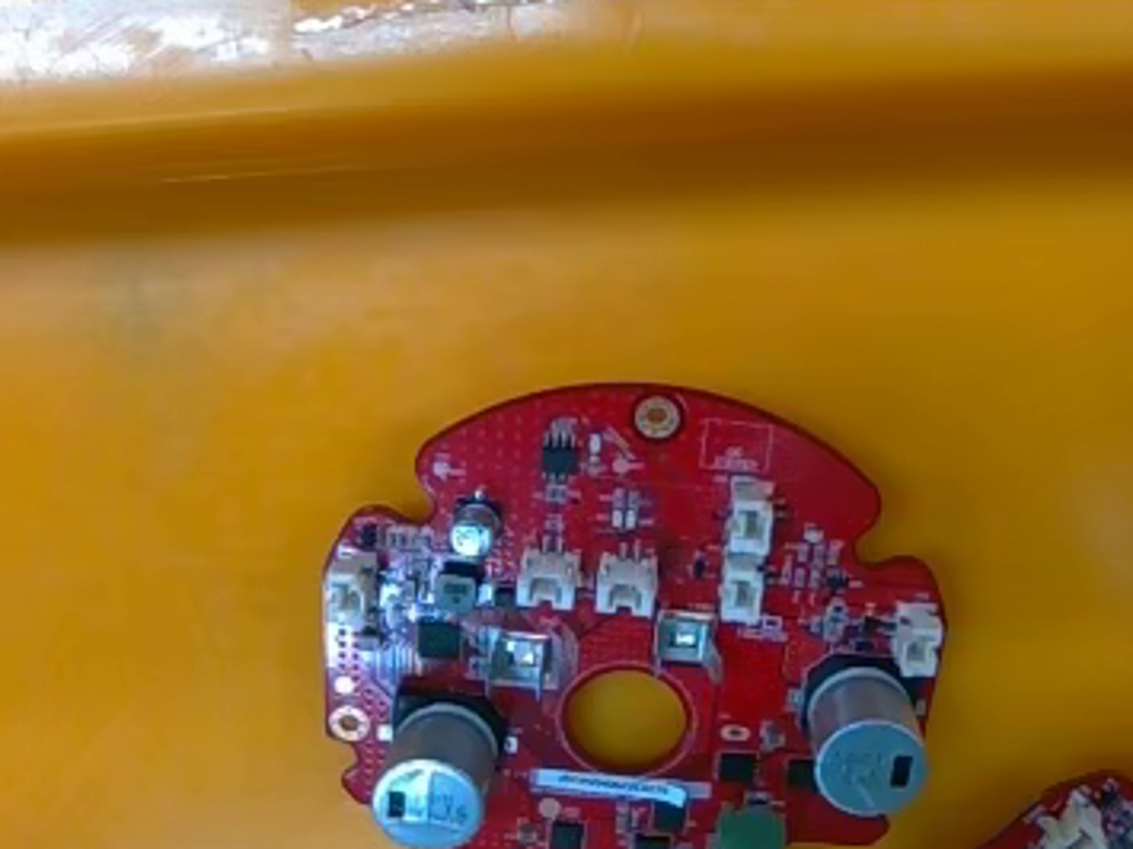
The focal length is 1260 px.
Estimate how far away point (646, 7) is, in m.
0.116
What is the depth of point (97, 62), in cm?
11.6
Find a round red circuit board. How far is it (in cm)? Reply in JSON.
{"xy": [572, 496], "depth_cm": 18.1}
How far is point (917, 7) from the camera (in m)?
0.116
